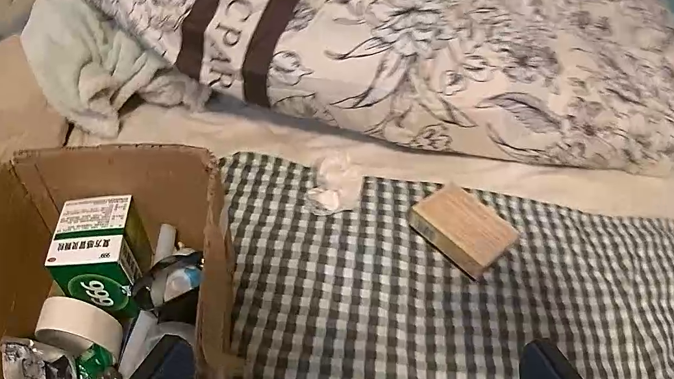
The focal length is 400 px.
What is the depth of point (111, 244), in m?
0.288
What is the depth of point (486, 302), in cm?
39.6
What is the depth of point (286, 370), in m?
0.330
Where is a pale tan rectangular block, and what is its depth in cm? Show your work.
Pixel: (463, 230)
Edge pixels: (426, 196), (498, 258)
Size in pixels = √((498 − 426)² + (258 − 196)²) = 95 px
Actual size ≈ 10.6 cm
Distance = focal length × actual size / size in pixels = 400 × 10.6 / 95 = 44.6 cm
